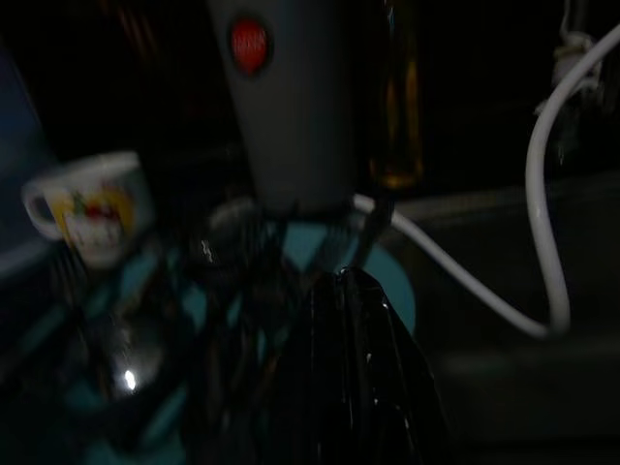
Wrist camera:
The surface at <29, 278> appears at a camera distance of 348 millimeters.
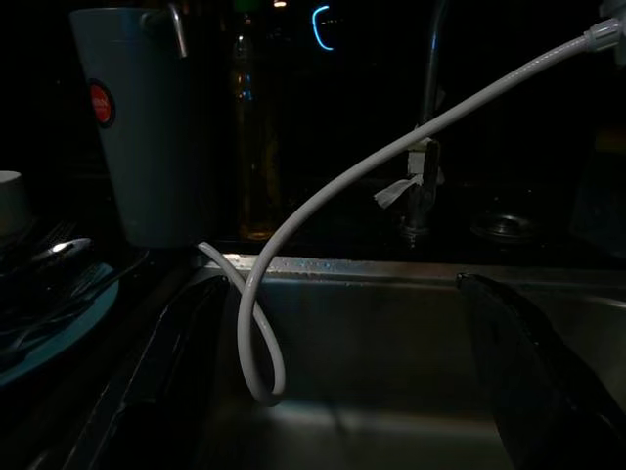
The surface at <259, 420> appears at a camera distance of 472 millimeters.
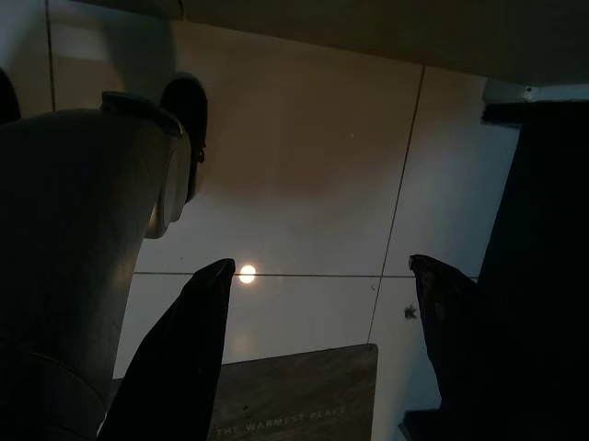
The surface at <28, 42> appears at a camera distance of 478 millimeters.
